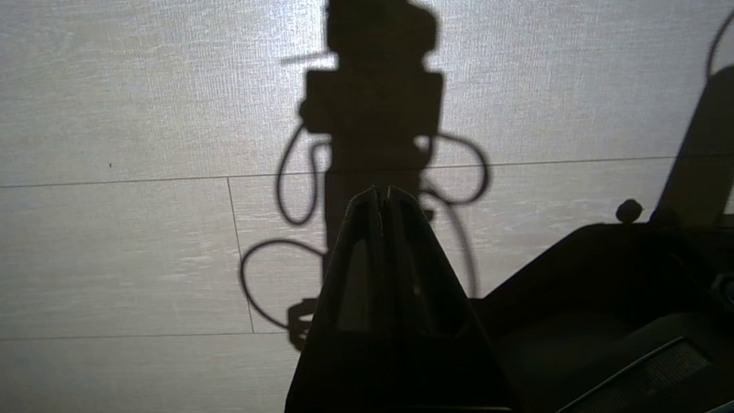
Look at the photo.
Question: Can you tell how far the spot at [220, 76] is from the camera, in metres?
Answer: 0.401 metres

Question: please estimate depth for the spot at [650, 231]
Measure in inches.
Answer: 18.8 inches

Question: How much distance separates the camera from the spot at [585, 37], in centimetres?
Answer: 40.2 centimetres

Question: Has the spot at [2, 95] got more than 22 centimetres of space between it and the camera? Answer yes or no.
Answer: Yes

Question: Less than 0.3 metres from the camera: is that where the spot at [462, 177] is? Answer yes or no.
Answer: No

